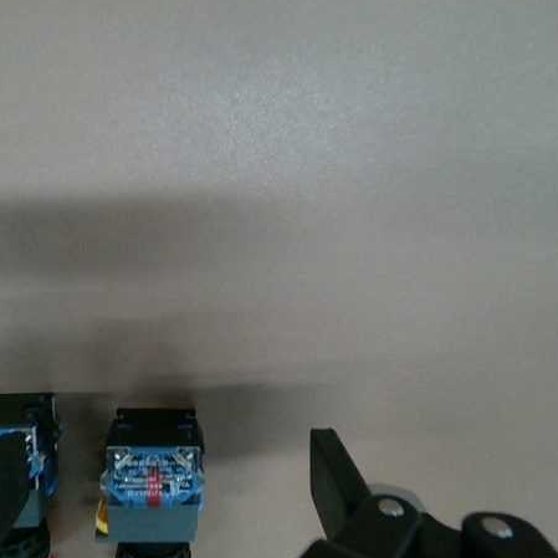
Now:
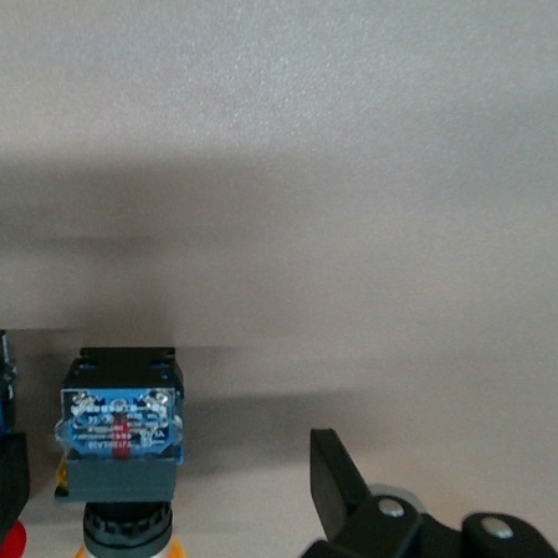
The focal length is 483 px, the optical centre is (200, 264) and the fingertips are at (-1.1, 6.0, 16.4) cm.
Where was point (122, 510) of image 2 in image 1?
[151, 549]
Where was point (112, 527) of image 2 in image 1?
out of view
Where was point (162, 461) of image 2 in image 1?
[186, 507]
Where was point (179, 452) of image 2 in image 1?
[200, 499]
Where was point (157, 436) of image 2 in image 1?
[183, 487]
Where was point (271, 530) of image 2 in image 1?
out of view
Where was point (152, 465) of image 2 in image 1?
[178, 511]
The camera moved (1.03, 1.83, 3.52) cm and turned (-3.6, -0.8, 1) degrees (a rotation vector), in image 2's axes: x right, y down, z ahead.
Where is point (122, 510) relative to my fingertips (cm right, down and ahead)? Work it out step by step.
In image 1: (151, 549)
Lens distortion: small
Corrected for the turn = (151, 549) rotated by (3.6, 0.8, -1) degrees = (164, 510)
Disparity in x = 164 - 122 = 42 px
Pixels from centre = 164 - 200 = -36 px
Depth = (focal length * move right - pixels from centre * move ahead) / disparity = (483 * 1.03 - (-36) * 3.52) / 42 = (497.49 - (-126.72)) / 42 = 624.21 / 42 = 14.9 cm
Right of the camera = (x - centre x) * depth / focal length = (122 - 200) * 14.9 / 483 = -2.4 cm
Down from the camera = (y - centre y) * depth / focal length = (510 - 264) * 14.9 / 483 = 7.6 cm
From the fingertips = (right, down, depth) - fingertips = (-2.4, 7.6, 14.9) - (-1.1, 6.0, 16.4) = (-1.3, 1.6, -1.5) cm
Between the fingers? maybe
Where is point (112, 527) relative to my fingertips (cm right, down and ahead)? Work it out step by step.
In image 1: out of view, so can't triangulate
Depth ~ 14.9 cm
Right of the camera = (x - centre x) * depth / focal length = (112 - 200) * 14.9 / 483 = -2.7 cm
Down from the camera = (y - centre y) * depth / focal length = (527 - 264) * 14.9 / 483 = 8.1 cm
From the fingertips = (right, down, depth) - fingertips = (-2.7, 8.1, 14.9) - (-1.1, 6.0, 16.4) = (-1.6, 2.1, -1.5) cm
Between the fingers? no
